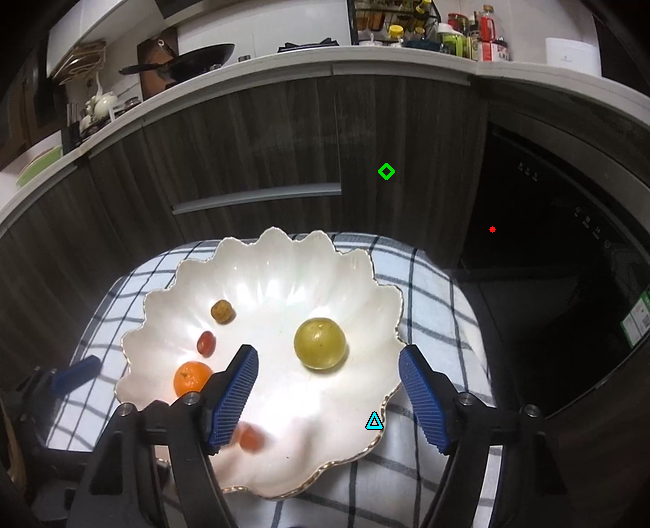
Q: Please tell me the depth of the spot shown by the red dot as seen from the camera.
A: From the lens, the spot shown by the red dot is about 55.8cm away.
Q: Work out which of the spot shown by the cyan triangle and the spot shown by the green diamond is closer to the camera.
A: Between the spot shown by the green diamond and the spot shown by the cyan triangle, the nearer to the camera turns out to be the spot shown by the cyan triangle.
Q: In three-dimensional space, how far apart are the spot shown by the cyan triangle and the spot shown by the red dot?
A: The distance from the spot shown by the cyan triangle to the spot shown by the red dot is 62.4cm.
